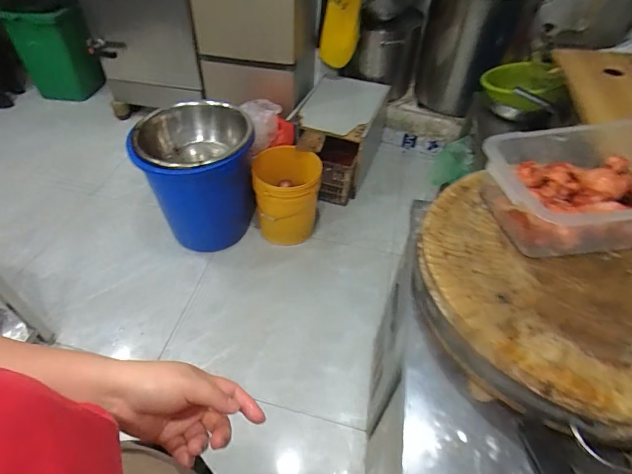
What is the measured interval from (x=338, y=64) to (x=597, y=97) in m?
1.681

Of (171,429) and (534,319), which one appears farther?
(534,319)

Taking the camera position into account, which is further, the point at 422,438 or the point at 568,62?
the point at 568,62

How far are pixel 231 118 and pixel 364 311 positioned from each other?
104.0 cm

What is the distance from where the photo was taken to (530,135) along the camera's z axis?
2.260 ft

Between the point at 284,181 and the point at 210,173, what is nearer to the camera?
the point at 210,173

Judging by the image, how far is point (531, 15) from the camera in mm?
1874

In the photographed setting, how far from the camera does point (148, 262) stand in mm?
1799

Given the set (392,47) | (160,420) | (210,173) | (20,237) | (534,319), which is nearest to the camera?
(160,420)

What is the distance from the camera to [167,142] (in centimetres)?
161.4

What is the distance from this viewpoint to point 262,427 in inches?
53.03

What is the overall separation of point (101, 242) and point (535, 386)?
1941mm

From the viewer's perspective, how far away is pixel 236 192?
1664 mm

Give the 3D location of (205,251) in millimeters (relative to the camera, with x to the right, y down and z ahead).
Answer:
(-534, 68, 1821)

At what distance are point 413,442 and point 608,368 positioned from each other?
260 mm

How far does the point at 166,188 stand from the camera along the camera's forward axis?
1.504m

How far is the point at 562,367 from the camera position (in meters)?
0.511

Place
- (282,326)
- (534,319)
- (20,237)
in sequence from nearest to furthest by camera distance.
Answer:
(534,319), (282,326), (20,237)

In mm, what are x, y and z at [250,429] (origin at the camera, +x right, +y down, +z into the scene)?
(-233, 671, 1344)

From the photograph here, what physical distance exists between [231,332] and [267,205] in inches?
22.61

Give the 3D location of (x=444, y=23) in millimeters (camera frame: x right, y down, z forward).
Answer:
(693, -1164, 2191)

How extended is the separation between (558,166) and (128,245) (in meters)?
1.769

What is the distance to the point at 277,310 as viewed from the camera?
1682 mm
